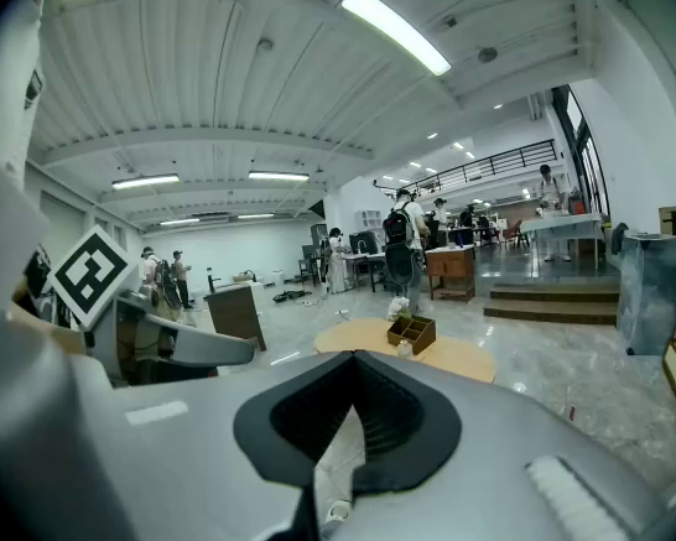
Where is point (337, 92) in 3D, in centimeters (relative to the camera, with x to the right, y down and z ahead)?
(-4.7, -204.0, 163.5)

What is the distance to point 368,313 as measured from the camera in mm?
2589

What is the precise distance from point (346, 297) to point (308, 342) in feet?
5.44

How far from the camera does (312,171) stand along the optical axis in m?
3.83

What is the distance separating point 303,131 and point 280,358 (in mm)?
2985

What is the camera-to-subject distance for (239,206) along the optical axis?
16.100ft

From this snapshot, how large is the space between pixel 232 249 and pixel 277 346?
414.3cm

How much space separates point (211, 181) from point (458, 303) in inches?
199.35

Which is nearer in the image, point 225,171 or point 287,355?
point 287,355

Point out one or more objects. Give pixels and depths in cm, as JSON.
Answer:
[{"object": "jar", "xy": [403, 348], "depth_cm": 72.9}]

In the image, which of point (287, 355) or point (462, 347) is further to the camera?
point (287, 355)

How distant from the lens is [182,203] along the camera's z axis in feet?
13.58

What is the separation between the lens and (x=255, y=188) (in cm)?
386.3

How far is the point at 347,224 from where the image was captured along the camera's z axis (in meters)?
5.00

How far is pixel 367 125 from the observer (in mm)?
2346

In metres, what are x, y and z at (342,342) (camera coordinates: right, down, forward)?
(0.021, 0.406, 1.028)

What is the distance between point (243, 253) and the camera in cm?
519.7

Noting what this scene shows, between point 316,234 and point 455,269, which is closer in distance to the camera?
point 455,269
